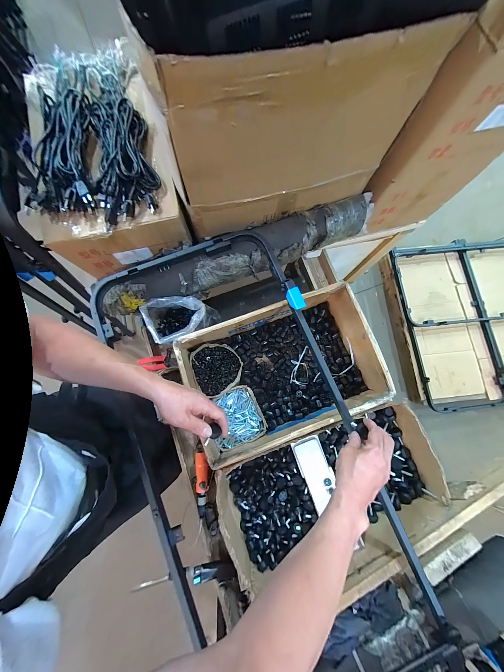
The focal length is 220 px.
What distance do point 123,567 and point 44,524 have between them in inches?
28.38

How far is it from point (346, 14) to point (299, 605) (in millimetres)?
767

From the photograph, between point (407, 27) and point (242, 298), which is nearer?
point (407, 27)

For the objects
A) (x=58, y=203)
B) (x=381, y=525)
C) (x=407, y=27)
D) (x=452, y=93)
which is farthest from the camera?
(x=381, y=525)

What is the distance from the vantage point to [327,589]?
28.5cm

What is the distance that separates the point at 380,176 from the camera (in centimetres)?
63.1

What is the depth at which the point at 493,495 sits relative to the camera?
1.831 feet

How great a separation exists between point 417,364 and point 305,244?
3.959 feet

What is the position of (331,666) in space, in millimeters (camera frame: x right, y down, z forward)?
(175, 725, 490)

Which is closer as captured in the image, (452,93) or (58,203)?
(452,93)

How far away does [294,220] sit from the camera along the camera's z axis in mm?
660

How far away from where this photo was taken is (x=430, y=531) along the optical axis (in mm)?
546

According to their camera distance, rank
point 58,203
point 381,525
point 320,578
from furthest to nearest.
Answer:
point 381,525 > point 58,203 > point 320,578

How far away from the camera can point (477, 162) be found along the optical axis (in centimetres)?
63.6

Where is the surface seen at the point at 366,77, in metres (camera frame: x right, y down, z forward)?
(0.190, -0.431, 0.372)

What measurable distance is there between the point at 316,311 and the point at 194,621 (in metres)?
0.781

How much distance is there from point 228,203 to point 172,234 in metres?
0.180

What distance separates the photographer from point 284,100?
37.1 cm

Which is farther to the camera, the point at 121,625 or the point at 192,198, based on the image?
the point at 121,625

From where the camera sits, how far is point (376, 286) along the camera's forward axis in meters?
1.579

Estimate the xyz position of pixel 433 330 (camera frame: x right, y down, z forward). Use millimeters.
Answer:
(1148, -37, 1411)

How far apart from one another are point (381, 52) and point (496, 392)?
181.0 centimetres

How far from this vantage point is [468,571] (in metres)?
0.565
